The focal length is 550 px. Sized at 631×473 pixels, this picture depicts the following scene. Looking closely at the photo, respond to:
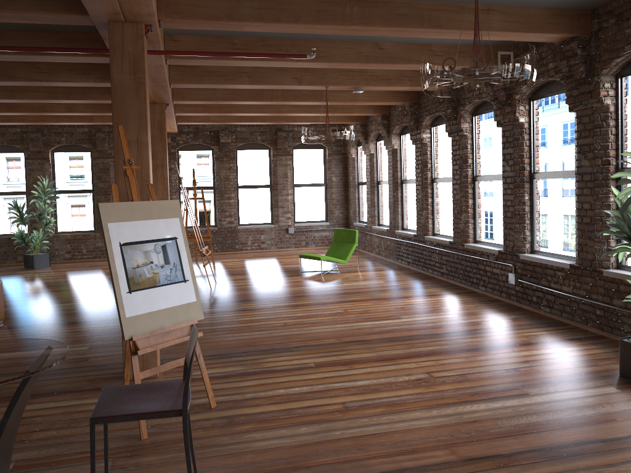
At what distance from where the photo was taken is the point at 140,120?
4696 mm

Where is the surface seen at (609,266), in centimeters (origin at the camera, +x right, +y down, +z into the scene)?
(307, 58, 570)

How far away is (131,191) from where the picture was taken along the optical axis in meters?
4.02

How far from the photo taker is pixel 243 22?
16.0 ft

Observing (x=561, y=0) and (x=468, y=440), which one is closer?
(x=468, y=440)

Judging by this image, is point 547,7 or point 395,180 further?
point 395,180

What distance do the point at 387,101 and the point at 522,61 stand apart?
20.7ft

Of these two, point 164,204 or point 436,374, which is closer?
point 164,204

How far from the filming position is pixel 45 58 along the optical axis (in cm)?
598

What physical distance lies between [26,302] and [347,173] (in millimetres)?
8553

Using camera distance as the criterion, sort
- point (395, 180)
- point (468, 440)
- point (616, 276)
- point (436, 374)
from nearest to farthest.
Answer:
point (468, 440)
point (436, 374)
point (616, 276)
point (395, 180)

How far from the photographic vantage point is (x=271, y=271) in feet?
35.5

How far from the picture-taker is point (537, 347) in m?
5.35

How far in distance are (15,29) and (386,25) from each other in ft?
12.7

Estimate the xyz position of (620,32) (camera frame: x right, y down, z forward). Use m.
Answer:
(2.96, -1.73, 5.29)

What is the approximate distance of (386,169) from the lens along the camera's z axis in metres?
12.3

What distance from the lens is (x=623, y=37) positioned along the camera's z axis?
17.3 feet

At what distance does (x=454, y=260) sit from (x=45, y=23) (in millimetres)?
6661

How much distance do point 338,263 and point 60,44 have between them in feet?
23.6

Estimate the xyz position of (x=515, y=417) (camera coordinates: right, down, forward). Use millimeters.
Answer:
(1384, 1427, 3779)

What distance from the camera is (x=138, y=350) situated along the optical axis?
144 inches

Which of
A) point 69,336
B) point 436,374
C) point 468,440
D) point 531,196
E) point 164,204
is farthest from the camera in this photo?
point 531,196

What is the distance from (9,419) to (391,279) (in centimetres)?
763
